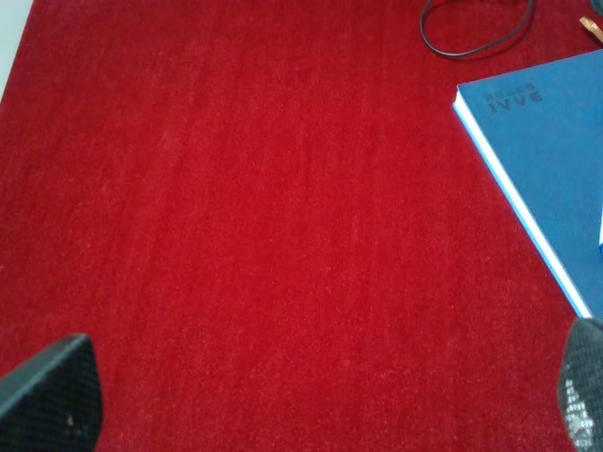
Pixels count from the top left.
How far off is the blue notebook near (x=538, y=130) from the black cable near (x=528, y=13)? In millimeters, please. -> Estimated: 137 millimetres.
